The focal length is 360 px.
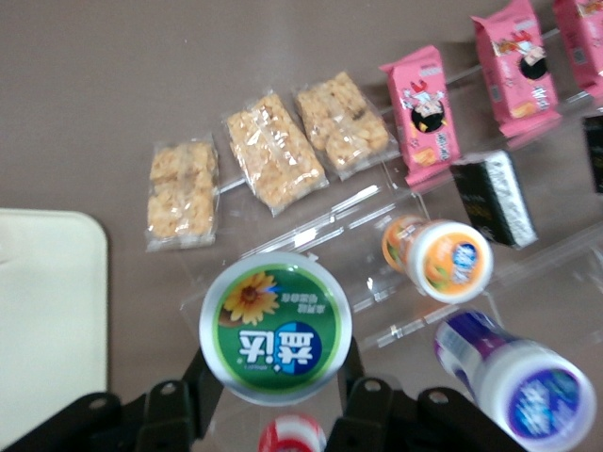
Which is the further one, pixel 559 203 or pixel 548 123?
pixel 559 203

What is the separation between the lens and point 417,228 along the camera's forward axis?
270 mm

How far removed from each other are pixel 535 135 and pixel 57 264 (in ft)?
1.691

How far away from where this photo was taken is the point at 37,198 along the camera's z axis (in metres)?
0.379

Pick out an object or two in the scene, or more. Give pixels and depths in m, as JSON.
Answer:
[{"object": "blue-lidded bottle", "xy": [514, 378], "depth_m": 0.191}]

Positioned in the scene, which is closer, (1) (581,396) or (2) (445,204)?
(1) (581,396)

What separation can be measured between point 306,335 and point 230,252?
0.284 metres

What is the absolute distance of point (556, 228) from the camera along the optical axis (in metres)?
0.427

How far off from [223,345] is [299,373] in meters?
0.029

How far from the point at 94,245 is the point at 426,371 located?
403 mm

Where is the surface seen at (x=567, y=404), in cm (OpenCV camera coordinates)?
(13.9, 9.5, 19.1)

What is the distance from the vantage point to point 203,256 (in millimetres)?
399

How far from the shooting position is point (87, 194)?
1.256ft

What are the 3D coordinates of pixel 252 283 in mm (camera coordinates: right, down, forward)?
(-19, 20, 129)

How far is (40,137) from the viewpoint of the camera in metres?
0.374

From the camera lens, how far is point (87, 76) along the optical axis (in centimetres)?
37.3

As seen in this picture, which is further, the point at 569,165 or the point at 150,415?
the point at 569,165

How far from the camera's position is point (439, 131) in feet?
1.114
